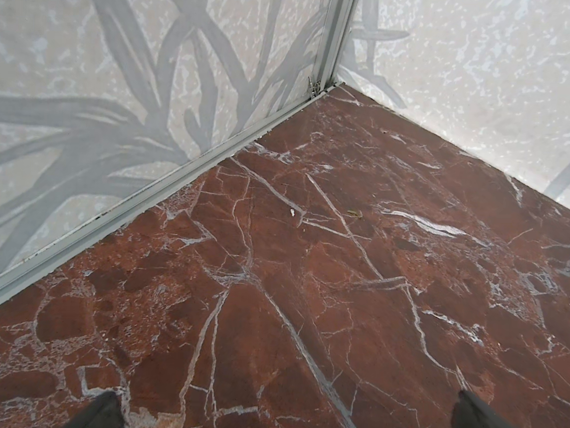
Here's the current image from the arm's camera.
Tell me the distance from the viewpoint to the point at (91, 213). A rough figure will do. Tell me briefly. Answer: 0.35 m, roughly.
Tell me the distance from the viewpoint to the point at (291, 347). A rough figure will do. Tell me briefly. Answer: 0.26 m, roughly.
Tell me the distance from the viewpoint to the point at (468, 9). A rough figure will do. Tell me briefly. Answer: 0.45 m, roughly.
